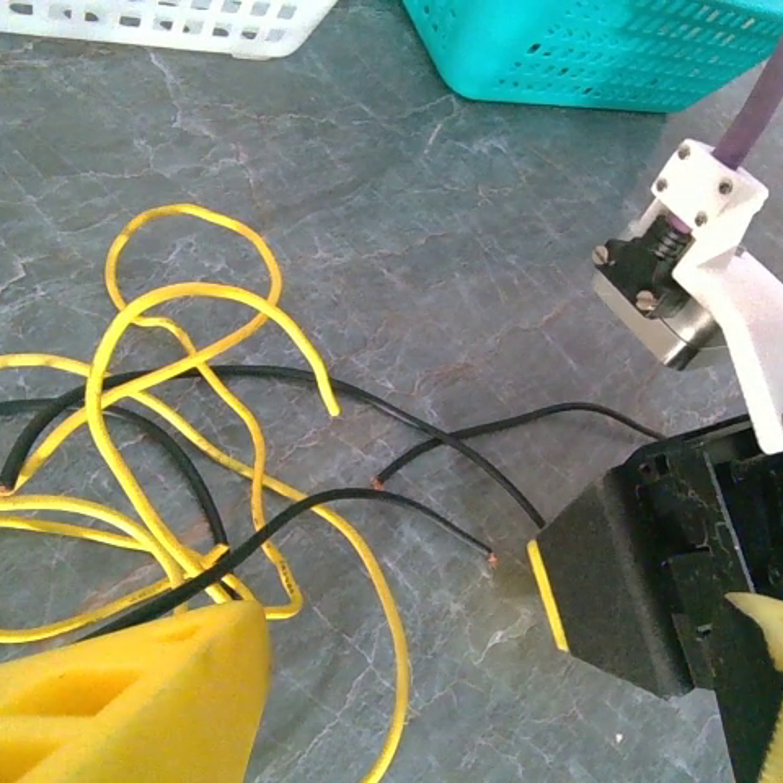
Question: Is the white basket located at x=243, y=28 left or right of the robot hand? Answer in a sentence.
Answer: The white basket located at x=243, y=28 is positioned to the gripper's left.

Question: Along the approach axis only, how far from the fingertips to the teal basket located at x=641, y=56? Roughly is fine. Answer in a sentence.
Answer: The forward offset of the teal basket located at x=641, y=56 from the gripper's fingertips along the tool axis is 297 mm.

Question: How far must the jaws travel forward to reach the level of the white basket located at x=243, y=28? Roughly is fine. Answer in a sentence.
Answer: The forward distance from the fingertips along the gripper's pointing direction to the white basket located at x=243, y=28 is 206 mm.

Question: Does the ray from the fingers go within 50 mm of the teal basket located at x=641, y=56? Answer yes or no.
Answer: no

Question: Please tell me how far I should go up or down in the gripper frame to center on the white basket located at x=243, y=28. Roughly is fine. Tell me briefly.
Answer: Go 91 mm up.

